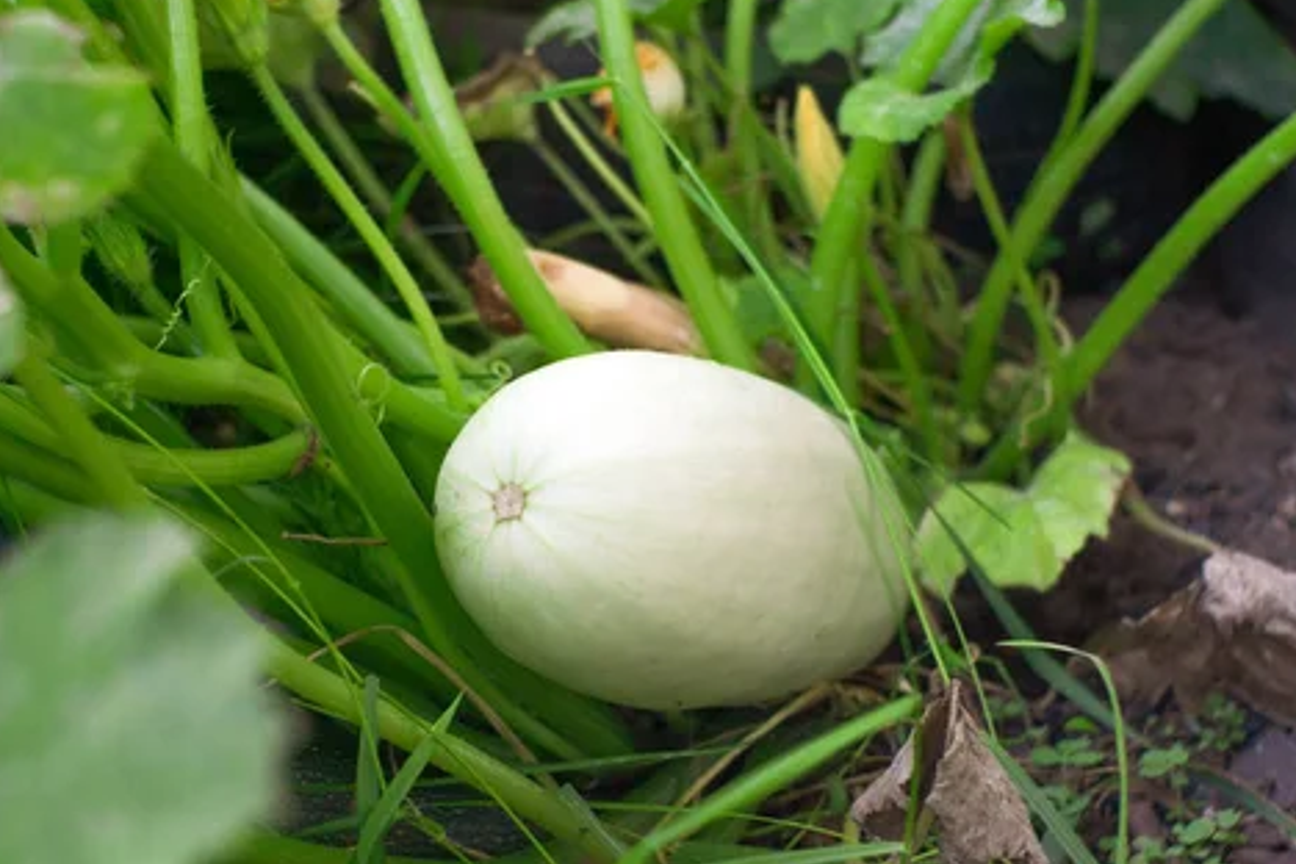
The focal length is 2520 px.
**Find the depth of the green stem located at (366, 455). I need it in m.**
Looks like 1.083 m.

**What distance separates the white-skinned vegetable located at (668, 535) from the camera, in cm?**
About 109.0 cm.

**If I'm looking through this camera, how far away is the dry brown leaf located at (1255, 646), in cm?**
About 119.5 cm from the camera.

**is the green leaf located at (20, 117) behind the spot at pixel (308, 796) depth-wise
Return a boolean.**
false

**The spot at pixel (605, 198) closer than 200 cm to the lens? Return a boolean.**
true

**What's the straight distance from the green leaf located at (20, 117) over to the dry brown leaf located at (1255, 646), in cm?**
They're about 68.6 cm apart.

